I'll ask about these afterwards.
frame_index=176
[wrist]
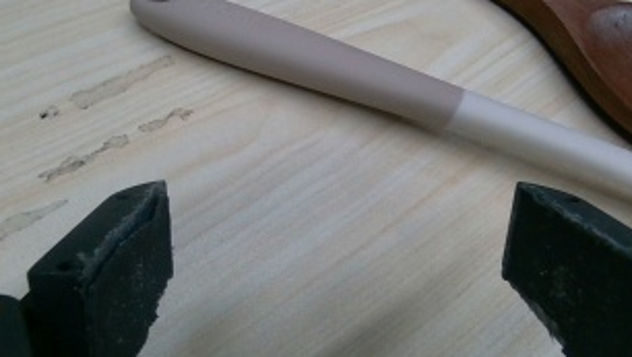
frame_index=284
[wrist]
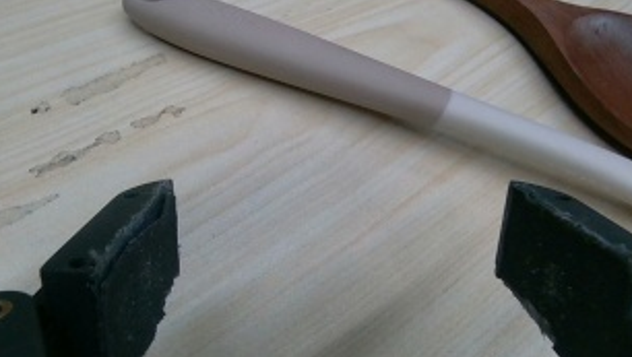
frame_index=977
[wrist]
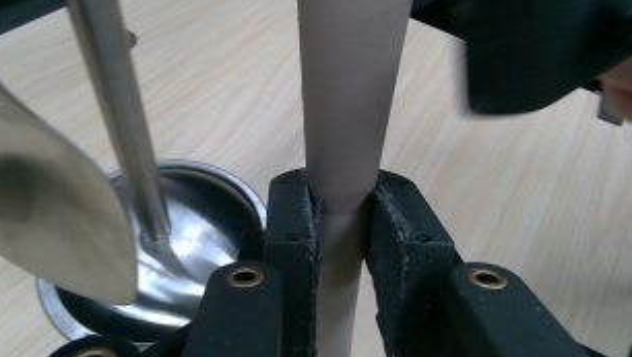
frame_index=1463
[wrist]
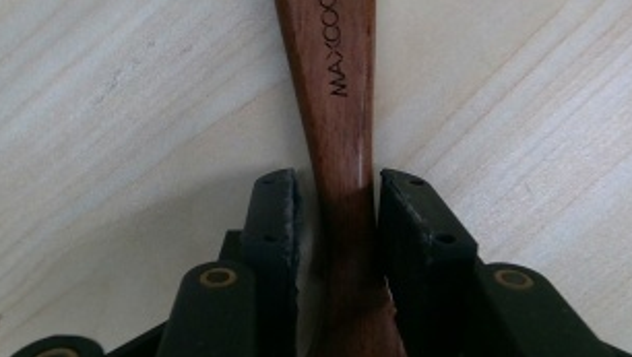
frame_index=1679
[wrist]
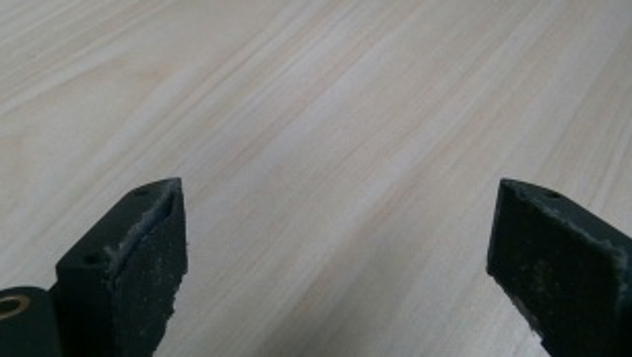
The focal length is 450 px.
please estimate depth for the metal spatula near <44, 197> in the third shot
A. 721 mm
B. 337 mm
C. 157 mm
C

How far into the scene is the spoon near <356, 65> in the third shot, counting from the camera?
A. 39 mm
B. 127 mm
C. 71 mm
C

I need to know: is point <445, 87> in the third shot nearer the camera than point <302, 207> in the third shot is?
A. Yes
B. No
B

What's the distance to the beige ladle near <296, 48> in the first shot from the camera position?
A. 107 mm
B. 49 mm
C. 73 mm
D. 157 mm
D

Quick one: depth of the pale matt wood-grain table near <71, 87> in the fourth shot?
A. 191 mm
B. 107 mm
B

